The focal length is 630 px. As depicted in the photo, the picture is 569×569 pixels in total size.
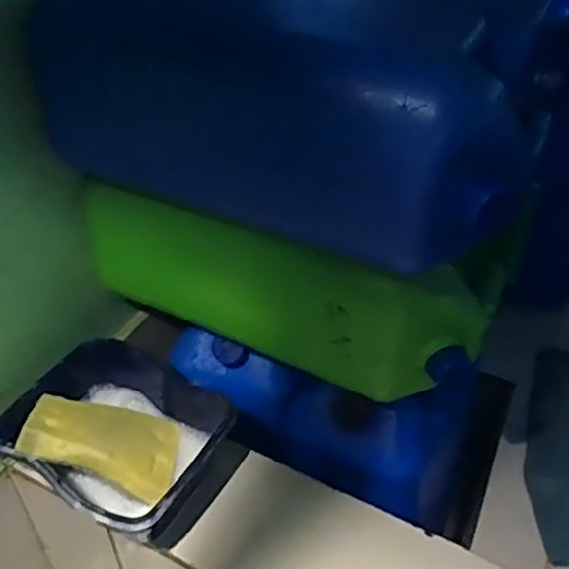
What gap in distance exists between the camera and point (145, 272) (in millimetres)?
662

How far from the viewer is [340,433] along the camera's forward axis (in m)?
0.684

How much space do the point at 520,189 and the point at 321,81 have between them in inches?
6.26

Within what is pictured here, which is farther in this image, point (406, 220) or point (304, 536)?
point (304, 536)

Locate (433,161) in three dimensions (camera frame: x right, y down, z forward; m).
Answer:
(0.098, -0.082, 0.417)

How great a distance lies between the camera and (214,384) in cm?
76.3

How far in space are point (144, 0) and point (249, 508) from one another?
481 millimetres

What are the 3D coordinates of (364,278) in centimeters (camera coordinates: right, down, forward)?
(6.8, -0.5, 53.8)

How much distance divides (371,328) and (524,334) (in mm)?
557

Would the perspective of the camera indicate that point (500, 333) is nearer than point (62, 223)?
No

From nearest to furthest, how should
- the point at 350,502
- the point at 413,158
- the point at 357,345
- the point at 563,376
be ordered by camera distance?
the point at 413,158 < the point at 357,345 < the point at 350,502 < the point at 563,376

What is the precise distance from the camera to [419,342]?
57.0cm

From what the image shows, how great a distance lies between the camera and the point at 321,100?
0.439 metres

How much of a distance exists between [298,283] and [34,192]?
0.266m

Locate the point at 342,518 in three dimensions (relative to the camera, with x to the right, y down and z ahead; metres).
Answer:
(0.058, 0.231, 0.643)

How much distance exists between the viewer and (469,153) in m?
0.415

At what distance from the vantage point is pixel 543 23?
567 mm

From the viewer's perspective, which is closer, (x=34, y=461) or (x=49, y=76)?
(x=49, y=76)

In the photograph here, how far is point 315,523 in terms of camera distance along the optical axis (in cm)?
63.9

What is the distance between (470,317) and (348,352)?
0.114 meters

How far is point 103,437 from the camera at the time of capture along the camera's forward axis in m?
0.621

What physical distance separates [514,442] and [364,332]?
46.9cm

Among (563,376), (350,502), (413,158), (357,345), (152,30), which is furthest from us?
(563,376)
